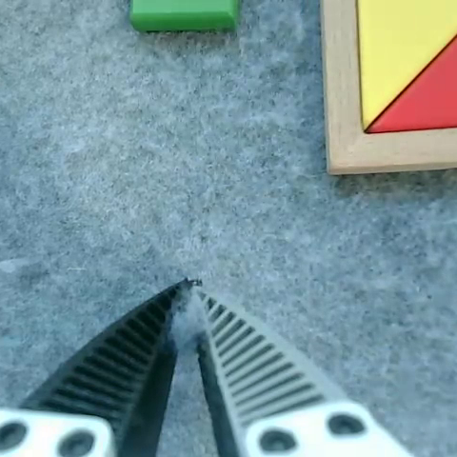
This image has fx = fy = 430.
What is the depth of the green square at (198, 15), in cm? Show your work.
True size: about 3.5 cm
Edges: (130, 15), (237, 15)
Size in pixels = 237 - 130 = 107 px
Distance from the camera = focal length * true size / size in pixels = 430 * 3.5 / 107 = 14.1 cm
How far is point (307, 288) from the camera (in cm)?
13.1
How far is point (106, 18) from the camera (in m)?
0.15
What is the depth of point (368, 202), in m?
0.13
